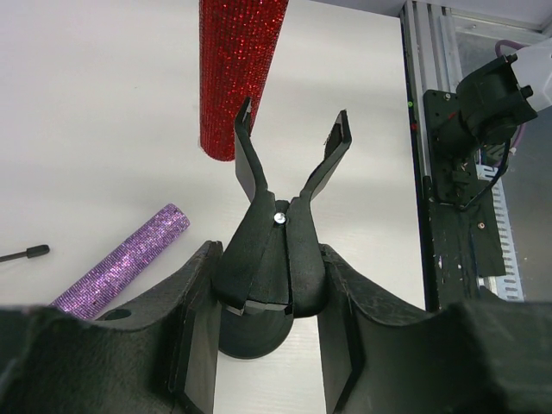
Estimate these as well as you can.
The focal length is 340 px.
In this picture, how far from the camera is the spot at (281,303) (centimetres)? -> 10.5 centimetres.
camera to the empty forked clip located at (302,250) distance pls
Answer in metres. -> 0.113 metres.
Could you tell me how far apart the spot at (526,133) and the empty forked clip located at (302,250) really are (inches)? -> 24.7 inches.
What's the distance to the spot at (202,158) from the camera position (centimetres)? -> 45.5 centimetres.
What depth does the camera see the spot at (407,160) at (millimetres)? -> 509 millimetres.
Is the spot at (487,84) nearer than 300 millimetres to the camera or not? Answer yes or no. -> No.
